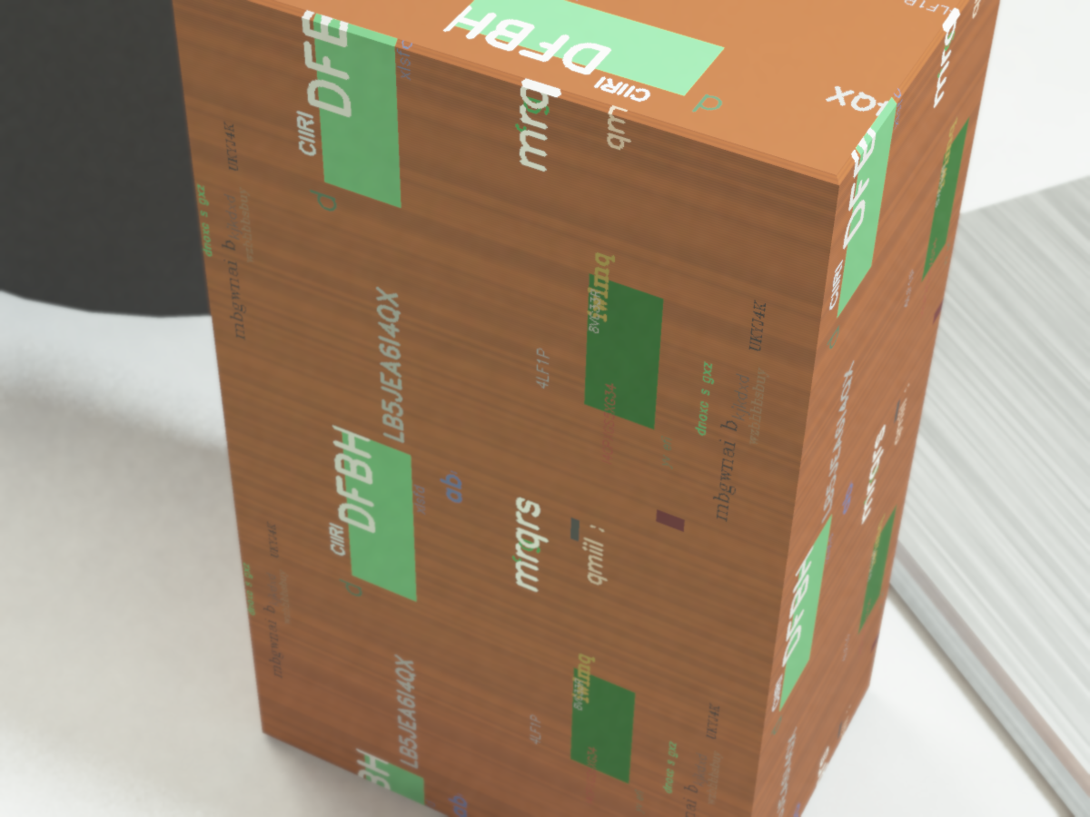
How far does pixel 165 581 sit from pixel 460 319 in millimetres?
153

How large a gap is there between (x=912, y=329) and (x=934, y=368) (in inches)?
5.53

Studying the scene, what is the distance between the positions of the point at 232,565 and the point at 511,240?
16.9cm

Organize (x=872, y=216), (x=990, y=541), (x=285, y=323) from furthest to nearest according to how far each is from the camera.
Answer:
(x=990, y=541) → (x=285, y=323) → (x=872, y=216)

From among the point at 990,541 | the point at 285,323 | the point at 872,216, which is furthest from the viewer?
the point at 990,541

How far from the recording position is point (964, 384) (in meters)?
0.464

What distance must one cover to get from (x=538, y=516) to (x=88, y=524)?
0.155m

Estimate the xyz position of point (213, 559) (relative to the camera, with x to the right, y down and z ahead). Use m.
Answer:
(-0.070, 0.032, 0.438)

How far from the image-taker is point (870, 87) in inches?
10.65

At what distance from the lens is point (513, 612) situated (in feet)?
1.120

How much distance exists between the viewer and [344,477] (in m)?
0.341

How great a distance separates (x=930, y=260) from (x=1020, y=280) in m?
0.174

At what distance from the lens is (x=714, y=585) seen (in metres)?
0.313

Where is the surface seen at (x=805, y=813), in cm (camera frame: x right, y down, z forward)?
(4.9, 7.6, 39.3)

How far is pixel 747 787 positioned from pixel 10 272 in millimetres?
241

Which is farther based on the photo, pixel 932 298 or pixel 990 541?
pixel 990 541

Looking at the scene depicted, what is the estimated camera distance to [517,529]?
0.328 meters

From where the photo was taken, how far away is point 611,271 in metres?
0.284

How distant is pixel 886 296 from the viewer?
30.3 cm

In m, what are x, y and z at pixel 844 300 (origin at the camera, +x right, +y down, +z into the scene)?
(0.040, -0.015, 0.280)

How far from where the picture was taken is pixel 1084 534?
0.431 metres

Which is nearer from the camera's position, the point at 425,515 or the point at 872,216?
the point at 872,216
